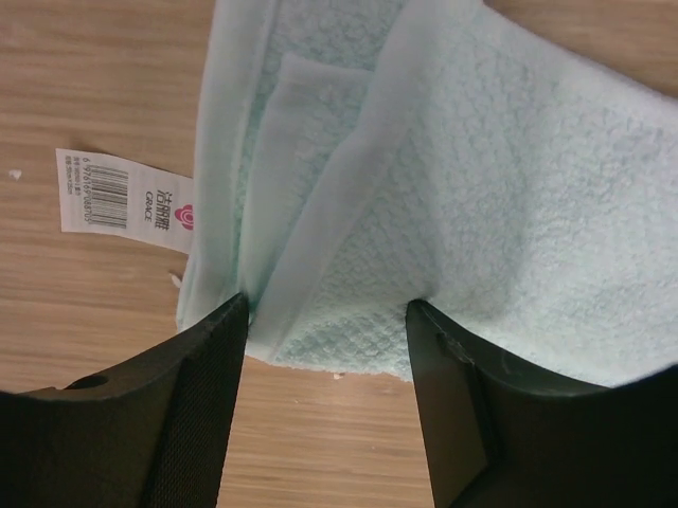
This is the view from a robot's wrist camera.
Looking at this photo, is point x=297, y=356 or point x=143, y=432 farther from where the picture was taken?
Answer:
point x=297, y=356
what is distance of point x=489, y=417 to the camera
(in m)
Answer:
0.073
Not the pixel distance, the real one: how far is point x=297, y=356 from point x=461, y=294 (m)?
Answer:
0.067
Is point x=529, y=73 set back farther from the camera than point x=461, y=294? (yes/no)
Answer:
No
